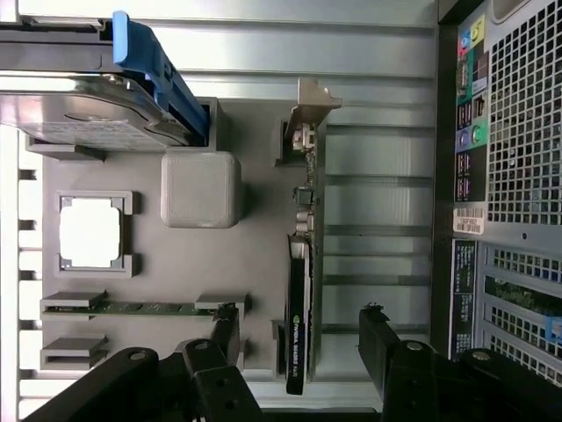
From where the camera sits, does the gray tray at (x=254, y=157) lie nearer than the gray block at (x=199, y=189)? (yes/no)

No.

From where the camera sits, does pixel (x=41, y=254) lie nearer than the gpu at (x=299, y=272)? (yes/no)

No.

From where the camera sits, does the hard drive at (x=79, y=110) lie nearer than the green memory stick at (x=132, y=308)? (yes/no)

Yes.

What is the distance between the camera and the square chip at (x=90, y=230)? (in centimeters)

25.0cm.

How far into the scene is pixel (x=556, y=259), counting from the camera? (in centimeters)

17.1cm.

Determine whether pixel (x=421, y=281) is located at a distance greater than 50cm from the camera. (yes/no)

No.

